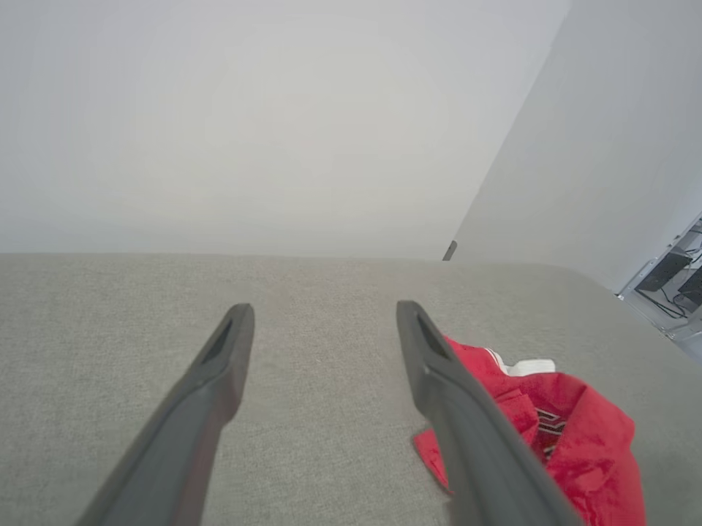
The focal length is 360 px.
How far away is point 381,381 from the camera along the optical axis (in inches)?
13.27

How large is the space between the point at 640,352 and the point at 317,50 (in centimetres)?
64.1

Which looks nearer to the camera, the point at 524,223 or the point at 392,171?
the point at 392,171

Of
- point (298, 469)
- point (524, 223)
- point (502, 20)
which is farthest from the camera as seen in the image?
point (524, 223)

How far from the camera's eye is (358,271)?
502 mm

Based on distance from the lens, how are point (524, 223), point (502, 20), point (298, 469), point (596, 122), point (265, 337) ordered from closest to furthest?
point (298, 469), point (265, 337), point (502, 20), point (596, 122), point (524, 223)

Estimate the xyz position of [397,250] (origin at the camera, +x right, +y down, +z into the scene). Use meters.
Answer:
(0.102, -0.026, 0.808)

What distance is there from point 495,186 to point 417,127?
0.32m

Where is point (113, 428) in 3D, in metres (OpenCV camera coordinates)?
(-0.170, 0.119, 0.237)

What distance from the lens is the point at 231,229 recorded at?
64.4cm

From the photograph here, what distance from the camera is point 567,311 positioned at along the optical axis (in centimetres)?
55.7

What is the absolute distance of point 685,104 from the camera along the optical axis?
2.924ft

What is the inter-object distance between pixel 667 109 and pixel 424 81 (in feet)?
2.34

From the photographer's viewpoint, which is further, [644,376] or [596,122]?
[596,122]

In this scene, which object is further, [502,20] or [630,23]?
[630,23]

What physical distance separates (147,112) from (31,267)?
26.1cm

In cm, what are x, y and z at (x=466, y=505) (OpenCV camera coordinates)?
(2.0, 4.2, 6.0)

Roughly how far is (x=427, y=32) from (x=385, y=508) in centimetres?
62.1

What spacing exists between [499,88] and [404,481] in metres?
0.66

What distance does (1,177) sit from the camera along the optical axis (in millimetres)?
468

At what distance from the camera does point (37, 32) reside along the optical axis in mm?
400

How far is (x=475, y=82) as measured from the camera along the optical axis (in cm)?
63.7

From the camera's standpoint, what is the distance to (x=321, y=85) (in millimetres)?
554
